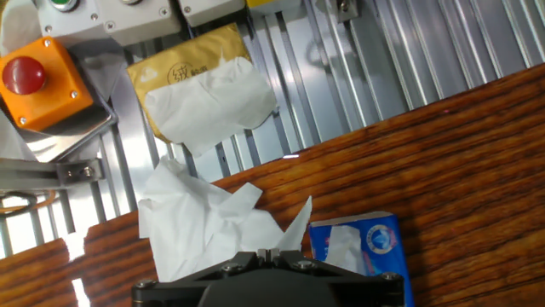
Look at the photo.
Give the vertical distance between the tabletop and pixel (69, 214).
0 mm
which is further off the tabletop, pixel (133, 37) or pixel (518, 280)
pixel (133, 37)
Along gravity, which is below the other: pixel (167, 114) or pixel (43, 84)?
pixel (167, 114)
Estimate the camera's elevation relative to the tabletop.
472 mm
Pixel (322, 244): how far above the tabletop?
47 mm
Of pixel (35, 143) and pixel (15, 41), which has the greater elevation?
pixel (15, 41)
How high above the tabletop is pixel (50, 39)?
84 mm
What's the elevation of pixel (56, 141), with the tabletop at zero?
18 mm
